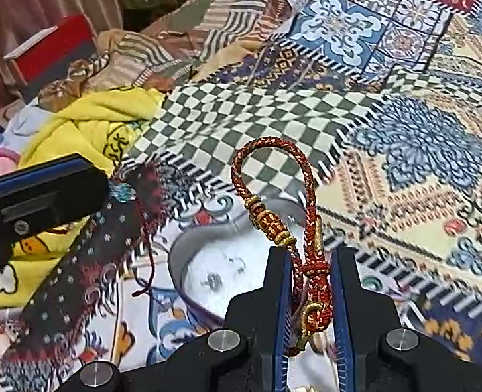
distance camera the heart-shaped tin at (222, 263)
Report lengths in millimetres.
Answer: approx. 274 millimetres
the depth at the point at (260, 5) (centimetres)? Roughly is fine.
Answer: approx. 101 centimetres
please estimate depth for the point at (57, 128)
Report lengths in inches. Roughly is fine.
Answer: approx. 22 inches
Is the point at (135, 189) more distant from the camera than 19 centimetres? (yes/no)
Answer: yes
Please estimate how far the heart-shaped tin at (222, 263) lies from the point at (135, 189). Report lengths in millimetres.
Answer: approx. 136 millimetres
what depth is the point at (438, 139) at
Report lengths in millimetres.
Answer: approx. 305 millimetres
